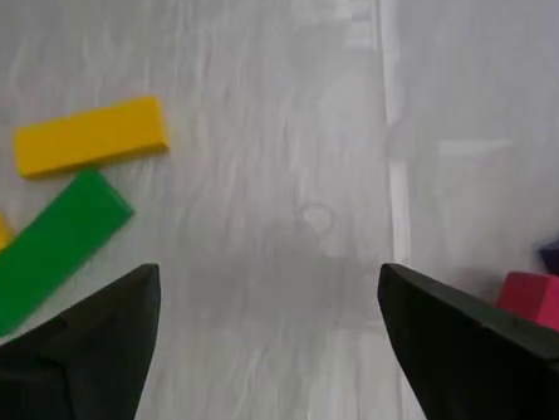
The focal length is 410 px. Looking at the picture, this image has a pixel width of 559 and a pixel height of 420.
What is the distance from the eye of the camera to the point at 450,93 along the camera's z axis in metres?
0.21

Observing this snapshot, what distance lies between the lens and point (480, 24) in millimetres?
213

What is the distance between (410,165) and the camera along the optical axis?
0.21 metres

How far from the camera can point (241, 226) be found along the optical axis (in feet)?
0.67

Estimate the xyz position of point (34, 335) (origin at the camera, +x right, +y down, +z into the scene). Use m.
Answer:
(-0.040, 0.021, 0.063)

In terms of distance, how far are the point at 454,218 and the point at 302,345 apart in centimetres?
9.4

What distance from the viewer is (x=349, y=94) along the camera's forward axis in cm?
21.0

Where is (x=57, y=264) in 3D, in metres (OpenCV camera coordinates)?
(-0.107, 0.026, 0.185)

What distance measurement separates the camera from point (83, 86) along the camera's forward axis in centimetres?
21.0

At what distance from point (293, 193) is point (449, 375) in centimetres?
13.2

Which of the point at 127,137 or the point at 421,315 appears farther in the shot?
the point at 127,137

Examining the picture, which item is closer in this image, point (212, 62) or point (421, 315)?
point (421, 315)

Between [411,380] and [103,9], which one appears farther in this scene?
[103,9]

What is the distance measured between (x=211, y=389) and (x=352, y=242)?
3.90 inches

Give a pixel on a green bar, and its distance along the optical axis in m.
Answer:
(45, 253), 0.186 m

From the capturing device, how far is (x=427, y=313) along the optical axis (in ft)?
0.29

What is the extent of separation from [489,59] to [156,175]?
0.569 feet

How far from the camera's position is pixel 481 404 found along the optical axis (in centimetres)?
7.5
